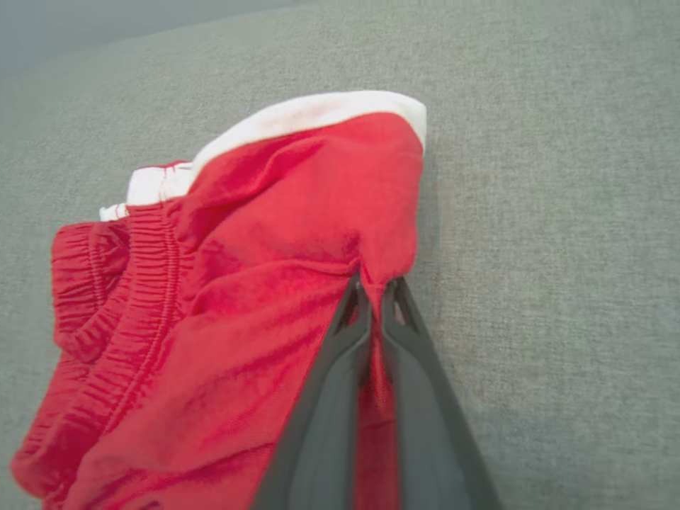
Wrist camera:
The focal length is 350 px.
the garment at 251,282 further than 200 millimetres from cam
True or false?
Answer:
false
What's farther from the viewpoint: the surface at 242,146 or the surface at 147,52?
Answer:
the surface at 147,52
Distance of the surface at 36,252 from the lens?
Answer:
approx. 213 millimetres
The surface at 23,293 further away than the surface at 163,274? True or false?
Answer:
true
